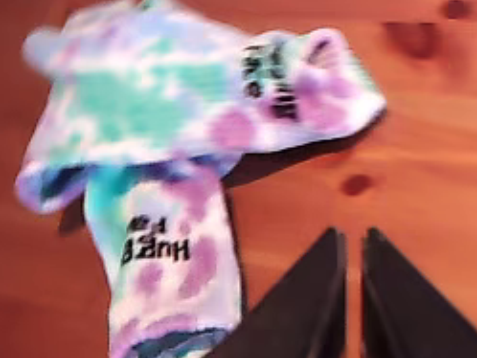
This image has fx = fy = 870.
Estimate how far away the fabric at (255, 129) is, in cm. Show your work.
Physical size ≈ 14.9 cm
Endpoints: (87, 216), (365, 73)
Size in the image = √((365 - 87)² + (216 - 73)²) = 313 px
Distance = focal length × physical size / size in the image = 870 × 14.9 / 313 = 41.4 cm
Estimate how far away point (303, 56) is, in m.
0.417
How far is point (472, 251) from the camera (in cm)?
35.6
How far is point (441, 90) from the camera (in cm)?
41.5
